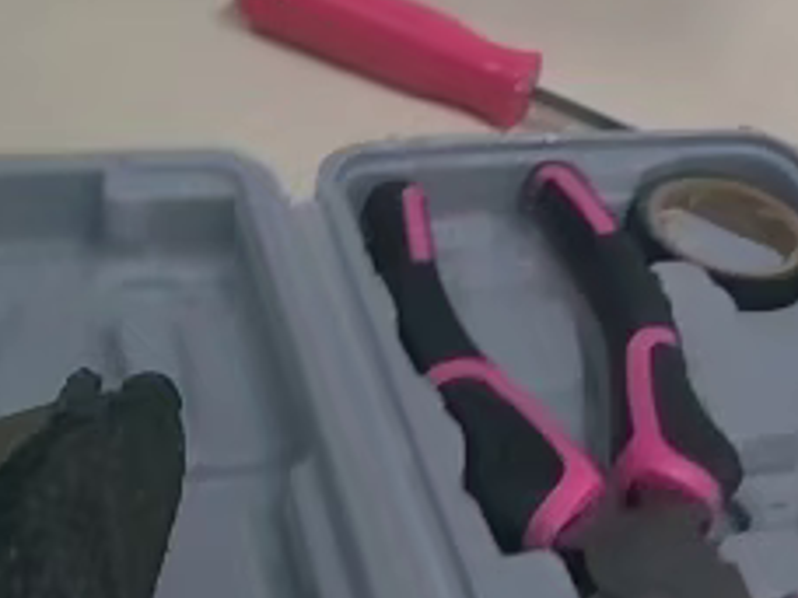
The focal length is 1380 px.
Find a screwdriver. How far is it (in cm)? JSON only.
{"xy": [316, 5], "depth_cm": 35.6}
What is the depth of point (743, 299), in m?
0.293
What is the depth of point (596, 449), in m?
0.251
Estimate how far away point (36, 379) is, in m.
0.236
